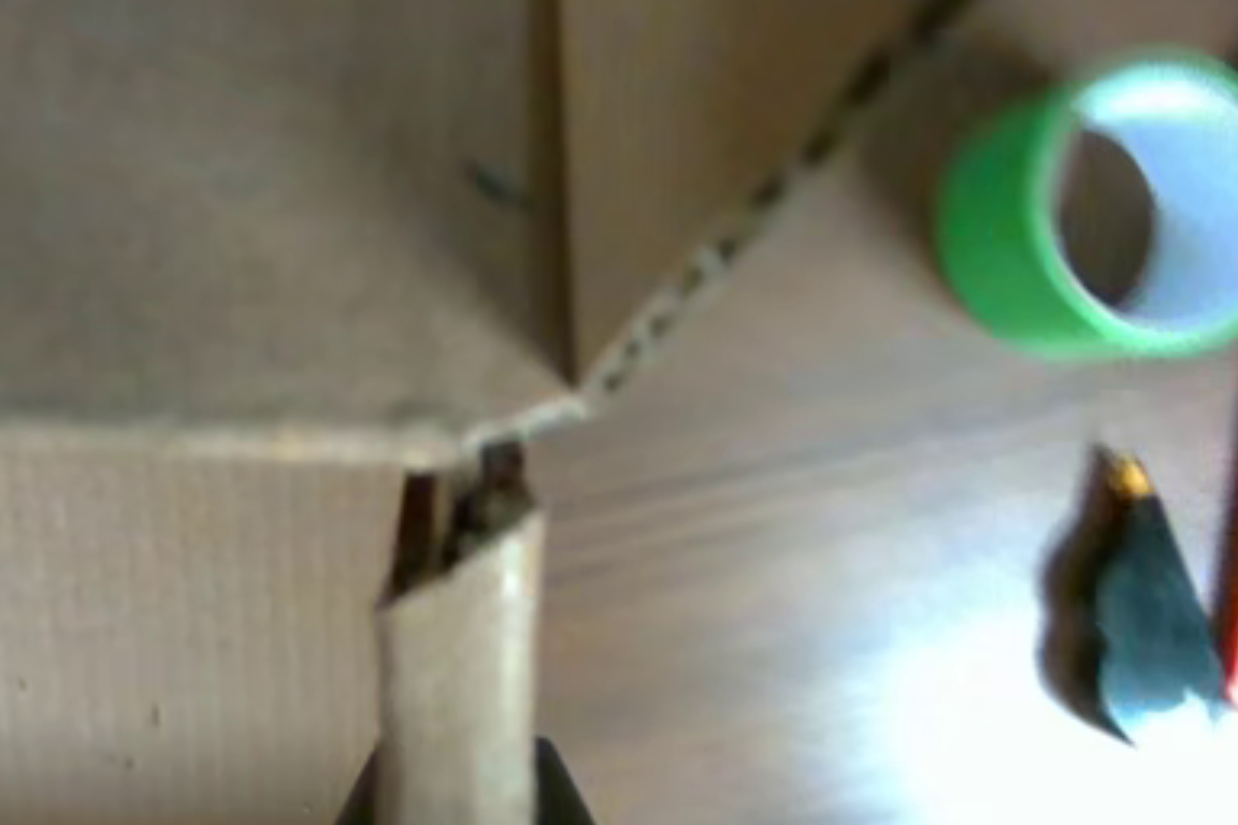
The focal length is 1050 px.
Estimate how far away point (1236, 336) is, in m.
0.369
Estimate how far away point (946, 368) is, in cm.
35.7
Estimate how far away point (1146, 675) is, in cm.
35.0
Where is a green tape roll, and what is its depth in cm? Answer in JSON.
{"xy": [1168, 101], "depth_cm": 33.2}
